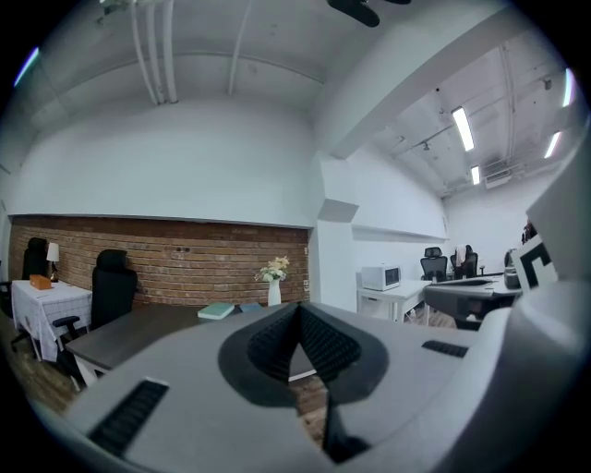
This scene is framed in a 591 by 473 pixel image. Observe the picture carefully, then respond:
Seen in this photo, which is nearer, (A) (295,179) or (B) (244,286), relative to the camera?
(B) (244,286)

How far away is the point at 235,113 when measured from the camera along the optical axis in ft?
3.699

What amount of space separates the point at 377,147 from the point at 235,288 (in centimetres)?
306.7

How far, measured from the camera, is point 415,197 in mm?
2397

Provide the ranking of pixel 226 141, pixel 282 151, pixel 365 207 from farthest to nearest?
pixel 365 207 → pixel 282 151 → pixel 226 141

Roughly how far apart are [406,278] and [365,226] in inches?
57.83

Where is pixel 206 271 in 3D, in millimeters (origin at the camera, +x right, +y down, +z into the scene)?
(-702, 277, 964)

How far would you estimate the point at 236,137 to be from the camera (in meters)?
1.095

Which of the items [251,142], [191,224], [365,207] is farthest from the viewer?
[365,207]

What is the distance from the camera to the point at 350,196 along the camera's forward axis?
1220mm

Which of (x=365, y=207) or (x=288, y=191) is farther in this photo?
(x=365, y=207)

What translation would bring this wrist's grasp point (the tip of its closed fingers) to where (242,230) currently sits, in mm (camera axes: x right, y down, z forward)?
(-461, -99, 1022)

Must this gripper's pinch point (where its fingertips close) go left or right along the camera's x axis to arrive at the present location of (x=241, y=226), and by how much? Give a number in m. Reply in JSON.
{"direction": "left", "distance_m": 0.471}

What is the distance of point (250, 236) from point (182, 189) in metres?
0.661

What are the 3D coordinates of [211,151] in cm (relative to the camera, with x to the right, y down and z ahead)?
(-73.0, -72.2, 98.1)

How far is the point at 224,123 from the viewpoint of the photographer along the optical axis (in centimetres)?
106.4

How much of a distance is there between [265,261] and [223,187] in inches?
27.77

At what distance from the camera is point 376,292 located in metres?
1.245

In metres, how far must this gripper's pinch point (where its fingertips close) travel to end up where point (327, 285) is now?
1.129

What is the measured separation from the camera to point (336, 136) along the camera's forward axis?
3.662ft

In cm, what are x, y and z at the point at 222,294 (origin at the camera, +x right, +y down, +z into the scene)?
(-58.5, 46.2, 97.9)

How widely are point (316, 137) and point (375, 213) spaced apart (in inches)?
47.27

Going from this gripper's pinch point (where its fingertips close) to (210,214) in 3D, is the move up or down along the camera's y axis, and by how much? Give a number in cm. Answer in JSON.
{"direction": "up", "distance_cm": 20.8}

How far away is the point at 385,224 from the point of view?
1704 millimetres

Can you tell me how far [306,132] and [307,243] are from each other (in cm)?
132.1

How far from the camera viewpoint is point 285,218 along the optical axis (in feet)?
3.807

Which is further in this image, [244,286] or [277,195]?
[277,195]
